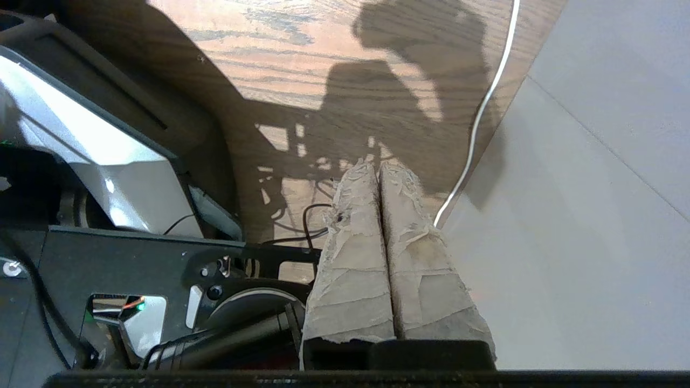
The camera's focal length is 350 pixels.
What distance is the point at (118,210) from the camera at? 361 mm
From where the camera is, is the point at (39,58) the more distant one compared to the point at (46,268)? yep
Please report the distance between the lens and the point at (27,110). 297 mm
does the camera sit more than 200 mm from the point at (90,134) yep
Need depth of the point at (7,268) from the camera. 231 mm
